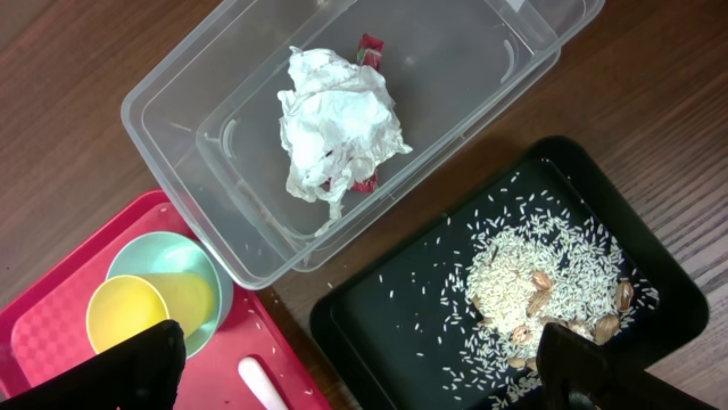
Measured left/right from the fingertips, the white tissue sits 2 cm to the left.
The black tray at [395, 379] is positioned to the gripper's right.
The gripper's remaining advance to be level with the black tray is 17 cm.
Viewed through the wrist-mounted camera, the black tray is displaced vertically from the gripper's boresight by 22 cm down.
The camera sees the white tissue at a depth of 31 cm.
